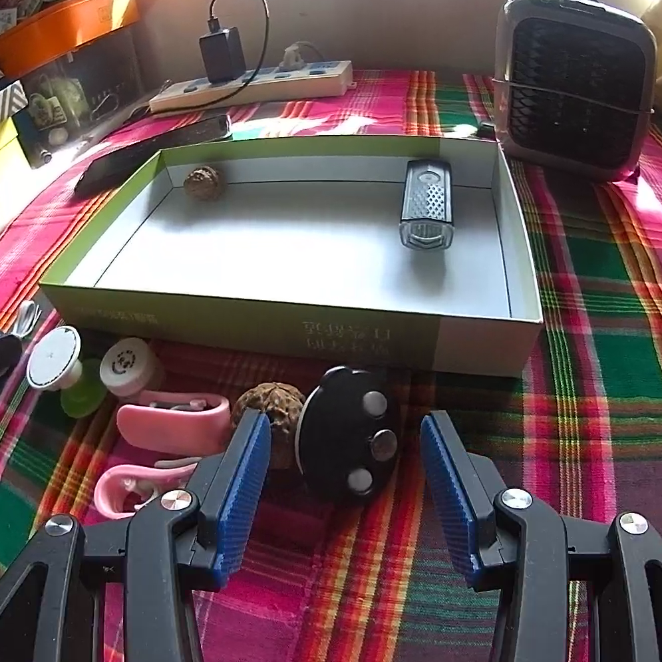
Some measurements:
How wide does the black bike light near (426, 205) measure, in centimeters? Round it. -> around 3 cm
Compare the heater near (578, 85) with the shallow green box near (239, 318): which one is closer to the camera? -> the shallow green box
How far away from the viewer does the black bike light near (426, 205) sit, in centimeters? Round it. -> around 20 cm
